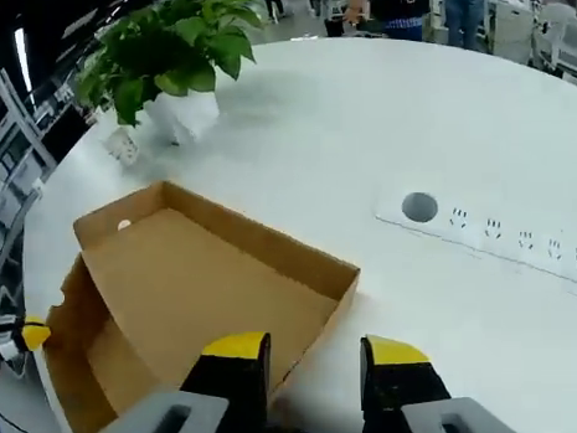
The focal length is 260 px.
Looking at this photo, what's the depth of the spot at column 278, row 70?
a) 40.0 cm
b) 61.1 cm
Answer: b) 61.1 cm
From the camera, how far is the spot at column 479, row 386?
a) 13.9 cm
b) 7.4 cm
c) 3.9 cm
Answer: a) 13.9 cm
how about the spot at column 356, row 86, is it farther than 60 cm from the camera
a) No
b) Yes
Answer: a) No
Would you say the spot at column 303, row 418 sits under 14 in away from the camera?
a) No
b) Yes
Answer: b) Yes
